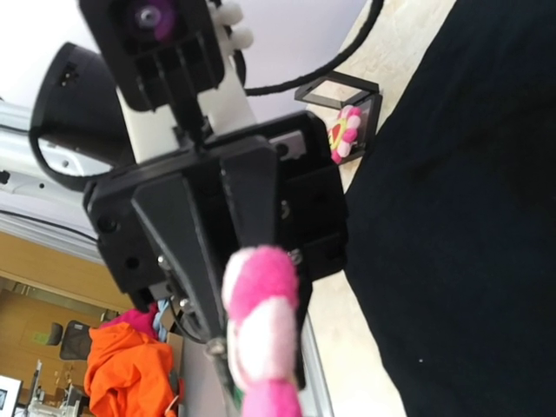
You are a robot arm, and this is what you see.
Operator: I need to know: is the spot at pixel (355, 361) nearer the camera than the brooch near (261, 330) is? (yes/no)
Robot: No
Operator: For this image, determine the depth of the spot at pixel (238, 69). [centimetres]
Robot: About 17.1 centimetres
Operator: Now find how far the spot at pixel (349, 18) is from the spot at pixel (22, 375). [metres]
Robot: About 5.177 metres
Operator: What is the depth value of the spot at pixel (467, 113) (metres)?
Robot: About 0.320 metres
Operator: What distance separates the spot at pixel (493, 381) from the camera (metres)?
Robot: About 0.225 metres
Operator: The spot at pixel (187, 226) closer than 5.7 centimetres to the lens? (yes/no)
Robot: No
